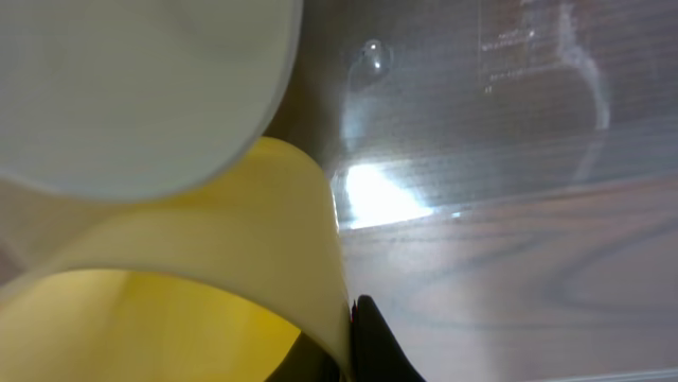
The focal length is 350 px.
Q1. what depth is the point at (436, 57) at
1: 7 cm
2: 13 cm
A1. 2

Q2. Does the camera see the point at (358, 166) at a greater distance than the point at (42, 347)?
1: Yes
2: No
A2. 1

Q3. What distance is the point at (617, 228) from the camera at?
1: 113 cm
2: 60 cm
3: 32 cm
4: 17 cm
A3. 4

